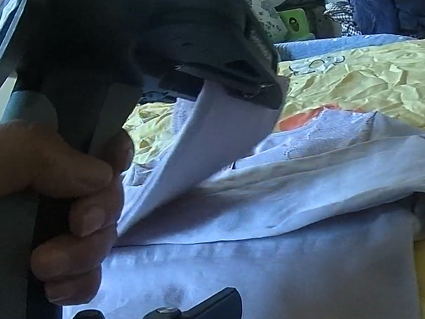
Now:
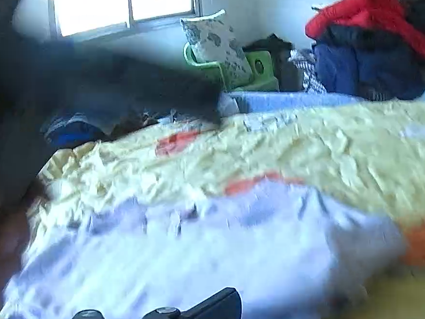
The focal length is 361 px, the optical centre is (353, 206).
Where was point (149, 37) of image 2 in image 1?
hidden
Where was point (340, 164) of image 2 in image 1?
[400, 93]
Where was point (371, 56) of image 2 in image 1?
[410, 2]
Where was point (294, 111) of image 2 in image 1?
[340, 53]
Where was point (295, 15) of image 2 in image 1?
out of view
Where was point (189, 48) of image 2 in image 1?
hidden
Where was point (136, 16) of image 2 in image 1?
out of view
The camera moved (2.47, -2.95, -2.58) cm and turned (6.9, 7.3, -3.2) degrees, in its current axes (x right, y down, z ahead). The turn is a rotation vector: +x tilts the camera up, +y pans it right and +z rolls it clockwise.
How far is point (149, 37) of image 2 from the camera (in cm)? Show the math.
Same point in image 1: hidden, so can't triangulate
Depth by eye ≈ 191.2 cm
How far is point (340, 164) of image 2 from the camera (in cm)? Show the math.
Same point in image 1: (400, 93)
Lens distortion: too large to triangulate
Depth by eye ≈ 46.5 cm
